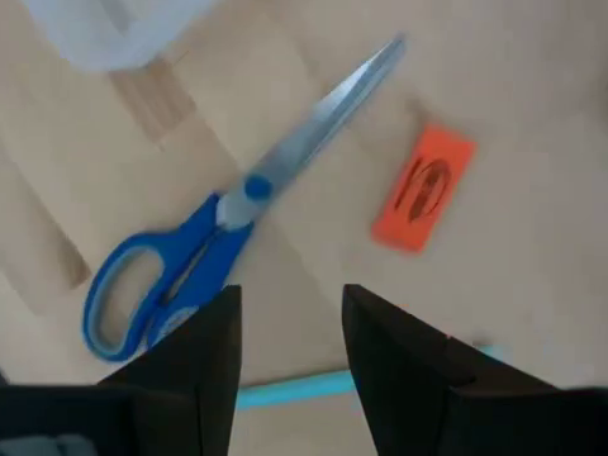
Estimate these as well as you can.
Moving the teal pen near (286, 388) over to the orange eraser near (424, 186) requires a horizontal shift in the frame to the right.
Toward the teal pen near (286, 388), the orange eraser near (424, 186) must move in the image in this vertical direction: down.
